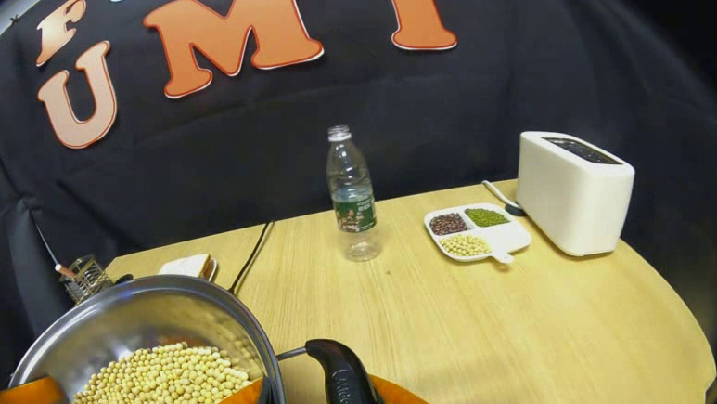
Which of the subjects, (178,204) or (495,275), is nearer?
(495,275)

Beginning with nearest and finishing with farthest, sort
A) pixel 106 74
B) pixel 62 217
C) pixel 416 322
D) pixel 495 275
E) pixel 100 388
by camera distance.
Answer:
pixel 100 388
pixel 416 322
pixel 495 275
pixel 106 74
pixel 62 217

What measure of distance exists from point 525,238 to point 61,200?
1.084 m

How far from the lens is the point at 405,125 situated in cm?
63.5

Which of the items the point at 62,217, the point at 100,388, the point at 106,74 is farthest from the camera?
the point at 62,217

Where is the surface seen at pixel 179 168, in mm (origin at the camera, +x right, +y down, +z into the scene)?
(-398, -102, 588)

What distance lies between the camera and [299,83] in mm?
563

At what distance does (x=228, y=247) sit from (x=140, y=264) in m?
0.229

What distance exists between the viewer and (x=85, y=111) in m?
0.462

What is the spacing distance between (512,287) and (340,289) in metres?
0.235

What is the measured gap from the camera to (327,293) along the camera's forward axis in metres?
0.388

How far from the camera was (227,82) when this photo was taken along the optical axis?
53.0 centimetres

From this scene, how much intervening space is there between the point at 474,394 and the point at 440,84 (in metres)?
0.636

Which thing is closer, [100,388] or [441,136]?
[100,388]

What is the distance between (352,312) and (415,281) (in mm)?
98

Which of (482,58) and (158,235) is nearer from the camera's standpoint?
(482,58)

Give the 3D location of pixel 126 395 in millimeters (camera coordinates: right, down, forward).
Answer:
(-177, 163, 128)

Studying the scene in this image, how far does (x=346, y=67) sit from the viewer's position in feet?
1.847

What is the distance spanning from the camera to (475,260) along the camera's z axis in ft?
1.310

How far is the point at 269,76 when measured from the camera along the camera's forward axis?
0.544 m

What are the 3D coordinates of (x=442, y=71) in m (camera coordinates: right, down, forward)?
(0.196, -0.333, 0.589)

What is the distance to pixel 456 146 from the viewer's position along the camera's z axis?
2.190 ft

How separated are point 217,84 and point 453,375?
2.204 ft
